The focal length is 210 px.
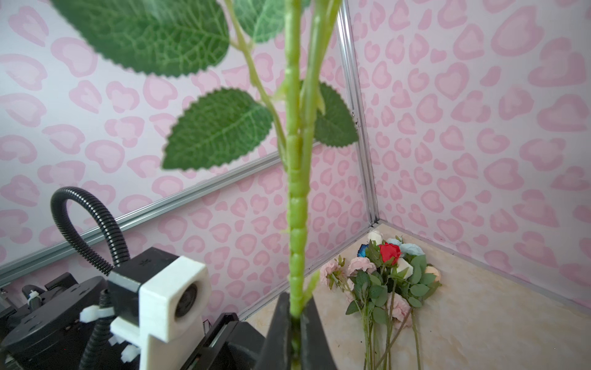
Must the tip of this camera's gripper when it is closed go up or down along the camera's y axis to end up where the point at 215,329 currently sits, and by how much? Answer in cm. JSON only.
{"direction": "down", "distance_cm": 6.1}

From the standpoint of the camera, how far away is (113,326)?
120 mm

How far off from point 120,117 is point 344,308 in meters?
0.72

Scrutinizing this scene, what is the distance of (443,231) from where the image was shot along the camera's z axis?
65.4 centimetres

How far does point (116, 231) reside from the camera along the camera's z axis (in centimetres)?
15.5

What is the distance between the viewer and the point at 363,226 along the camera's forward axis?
2.991 feet

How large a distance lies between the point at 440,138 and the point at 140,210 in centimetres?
80.1

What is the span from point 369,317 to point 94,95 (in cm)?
78.3

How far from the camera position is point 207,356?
0.484 ft

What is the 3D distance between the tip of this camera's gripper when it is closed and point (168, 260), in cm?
8.5

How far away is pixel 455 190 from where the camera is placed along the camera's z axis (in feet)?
1.89

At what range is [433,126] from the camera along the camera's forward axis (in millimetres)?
567

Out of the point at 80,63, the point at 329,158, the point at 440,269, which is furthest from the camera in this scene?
the point at 329,158

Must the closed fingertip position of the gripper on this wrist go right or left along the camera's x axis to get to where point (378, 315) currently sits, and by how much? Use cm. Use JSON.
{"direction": "right", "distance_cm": 20.1}

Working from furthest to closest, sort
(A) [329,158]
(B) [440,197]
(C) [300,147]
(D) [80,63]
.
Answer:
(A) [329,158]
(B) [440,197]
(D) [80,63]
(C) [300,147]

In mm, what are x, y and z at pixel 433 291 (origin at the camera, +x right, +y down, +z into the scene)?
(354, 250, 522)

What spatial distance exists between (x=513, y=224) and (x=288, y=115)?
684mm

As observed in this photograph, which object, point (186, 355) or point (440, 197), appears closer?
point (186, 355)

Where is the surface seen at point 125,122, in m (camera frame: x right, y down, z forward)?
(-0.400, -0.142, 0.491)

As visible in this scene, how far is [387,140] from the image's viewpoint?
709 mm

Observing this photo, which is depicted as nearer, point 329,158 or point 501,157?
point 501,157

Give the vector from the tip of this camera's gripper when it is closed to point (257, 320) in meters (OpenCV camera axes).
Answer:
(-0.106, 0.322, 0.517)

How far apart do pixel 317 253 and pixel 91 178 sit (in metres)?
0.71

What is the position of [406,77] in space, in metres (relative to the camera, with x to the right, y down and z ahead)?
(0.319, -0.286, 0.581)

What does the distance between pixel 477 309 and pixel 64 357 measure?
678 millimetres

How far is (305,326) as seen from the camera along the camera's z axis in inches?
2.83

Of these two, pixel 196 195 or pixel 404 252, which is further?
pixel 404 252
